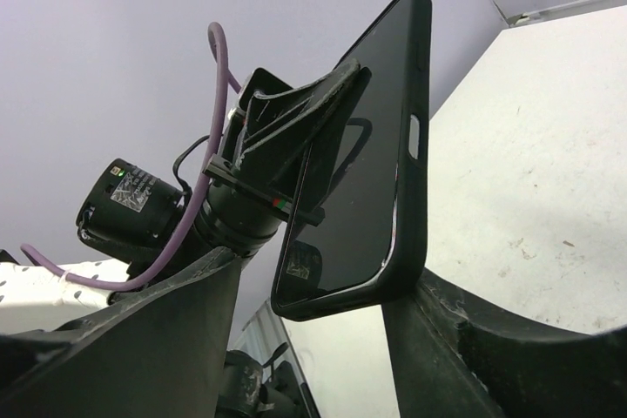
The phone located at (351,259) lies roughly 3.5cm from the fingertips.
